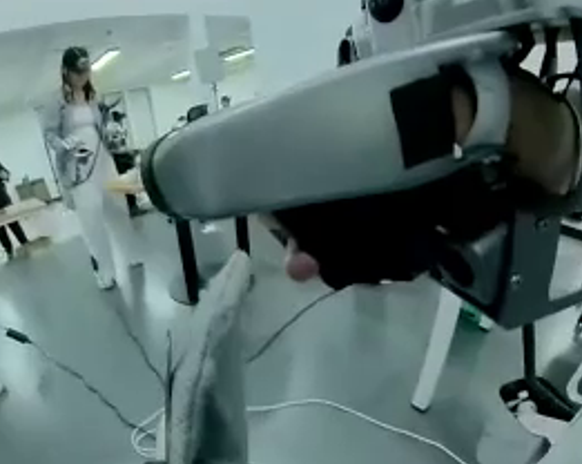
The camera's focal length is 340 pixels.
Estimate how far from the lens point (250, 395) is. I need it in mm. 1223 millimetres
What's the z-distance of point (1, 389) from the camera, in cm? 107.6 centimetres
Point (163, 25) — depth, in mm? 3963 millimetres
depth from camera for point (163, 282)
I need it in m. 2.178 metres
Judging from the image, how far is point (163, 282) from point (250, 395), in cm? 123.9 centimetres
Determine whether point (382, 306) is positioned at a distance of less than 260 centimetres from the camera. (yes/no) yes
